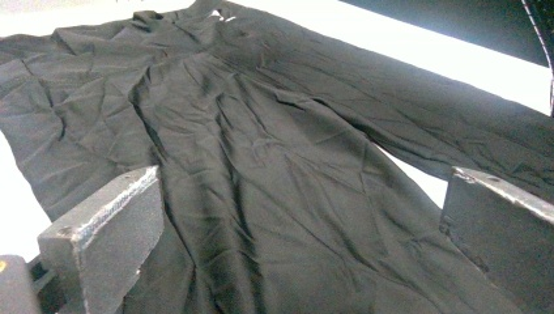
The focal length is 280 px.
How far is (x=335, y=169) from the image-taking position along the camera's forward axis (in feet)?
0.671

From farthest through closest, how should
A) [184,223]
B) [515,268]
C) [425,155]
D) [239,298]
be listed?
[425,155]
[184,223]
[239,298]
[515,268]

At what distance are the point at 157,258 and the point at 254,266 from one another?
0.159ft

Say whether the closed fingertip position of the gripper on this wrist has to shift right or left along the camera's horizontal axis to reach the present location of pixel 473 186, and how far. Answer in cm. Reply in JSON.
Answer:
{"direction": "right", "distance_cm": 3.8}

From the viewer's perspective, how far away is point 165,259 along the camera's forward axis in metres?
0.141

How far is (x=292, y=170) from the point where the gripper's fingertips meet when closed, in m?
0.086

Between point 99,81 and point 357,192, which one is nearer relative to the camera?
point 357,192

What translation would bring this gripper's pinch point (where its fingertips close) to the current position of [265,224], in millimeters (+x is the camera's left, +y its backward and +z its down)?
(16, -52, 32)

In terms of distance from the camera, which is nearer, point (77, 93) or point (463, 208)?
point (463, 208)

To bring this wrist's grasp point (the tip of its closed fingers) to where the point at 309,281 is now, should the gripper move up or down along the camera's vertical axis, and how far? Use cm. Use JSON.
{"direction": "down", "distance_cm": 5.6}

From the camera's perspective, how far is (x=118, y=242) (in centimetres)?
6.2

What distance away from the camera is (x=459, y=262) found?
0.163 meters

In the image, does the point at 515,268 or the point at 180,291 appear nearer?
the point at 515,268

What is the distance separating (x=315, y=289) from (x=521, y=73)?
1.504 feet

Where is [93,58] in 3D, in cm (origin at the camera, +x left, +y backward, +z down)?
(17.6, -26.9, -9.5)

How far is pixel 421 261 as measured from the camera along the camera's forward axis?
0.161 m

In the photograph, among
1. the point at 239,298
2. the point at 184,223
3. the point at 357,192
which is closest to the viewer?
the point at 239,298

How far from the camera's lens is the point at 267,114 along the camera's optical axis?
0.241m

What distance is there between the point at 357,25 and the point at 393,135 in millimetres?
297

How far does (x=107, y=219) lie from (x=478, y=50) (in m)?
0.564

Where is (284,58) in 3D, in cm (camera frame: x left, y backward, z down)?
(-0.8, -32.6, -11.4)

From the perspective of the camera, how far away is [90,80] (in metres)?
0.239

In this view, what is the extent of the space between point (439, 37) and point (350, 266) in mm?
475

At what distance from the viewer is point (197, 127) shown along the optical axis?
0.216m

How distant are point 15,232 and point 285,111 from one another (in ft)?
0.626

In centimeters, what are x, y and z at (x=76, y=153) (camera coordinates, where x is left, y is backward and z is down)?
(13.0, -18.2, -0.2)

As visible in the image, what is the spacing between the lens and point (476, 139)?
0.860 feet
